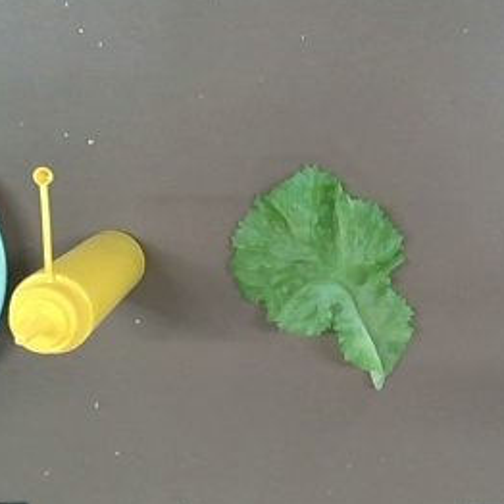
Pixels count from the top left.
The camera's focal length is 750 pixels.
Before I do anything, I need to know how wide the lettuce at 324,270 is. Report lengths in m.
0.145m

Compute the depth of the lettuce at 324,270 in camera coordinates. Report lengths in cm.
54.3cm

